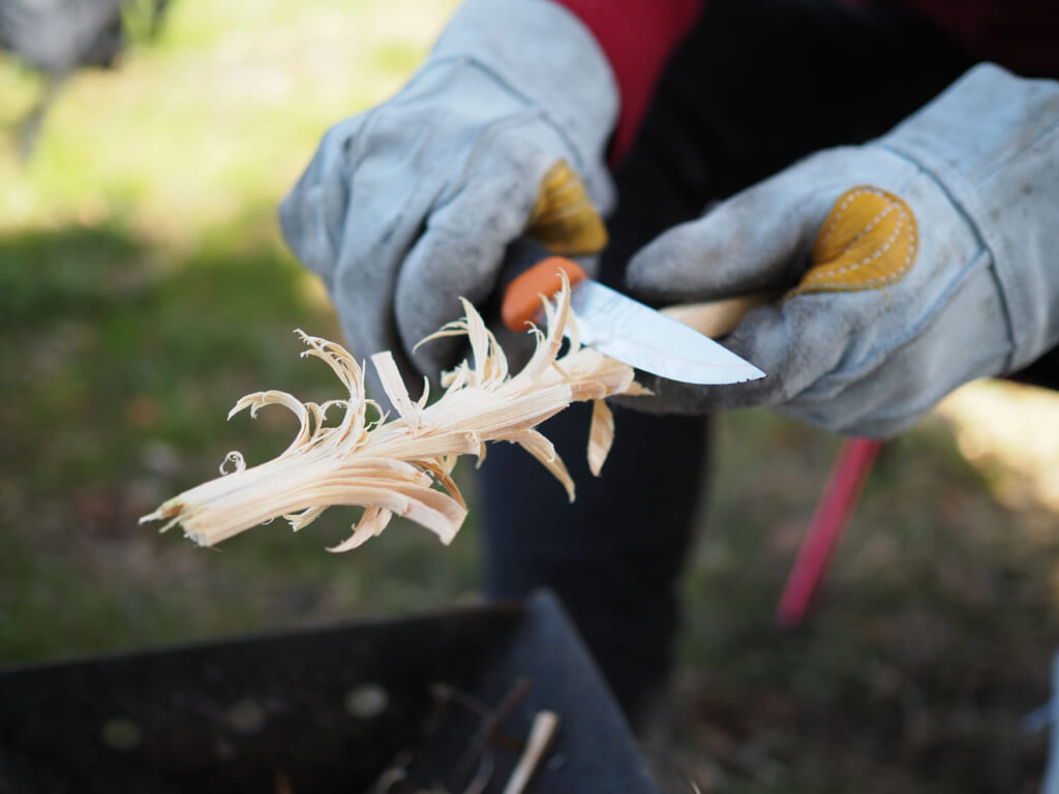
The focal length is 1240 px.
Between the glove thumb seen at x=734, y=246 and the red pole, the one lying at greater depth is the red pole.
